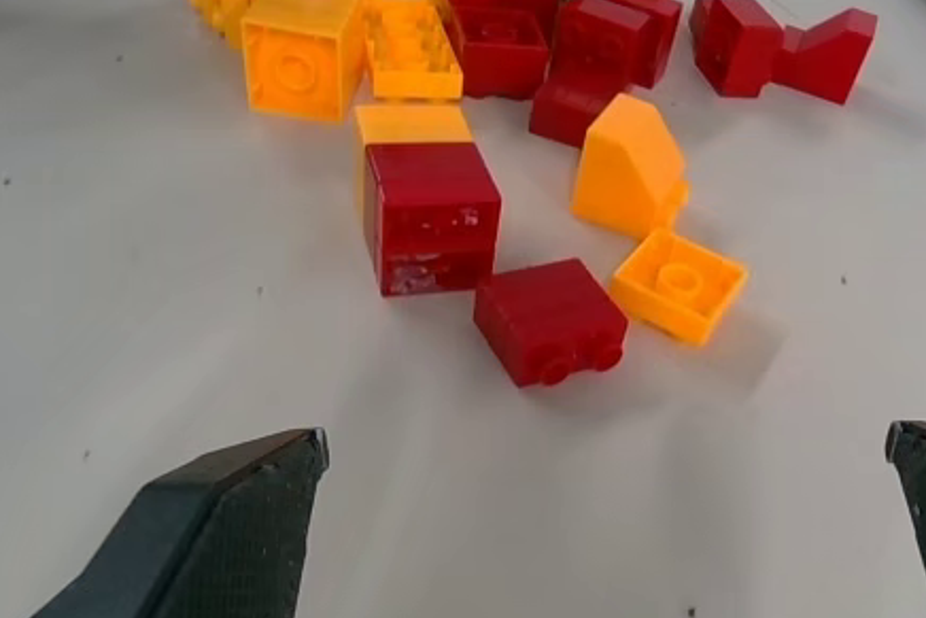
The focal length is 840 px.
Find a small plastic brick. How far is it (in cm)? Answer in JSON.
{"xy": [546, 319], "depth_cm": 21.3}
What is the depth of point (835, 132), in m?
0.347
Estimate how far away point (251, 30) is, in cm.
26.1
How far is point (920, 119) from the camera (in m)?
0.370
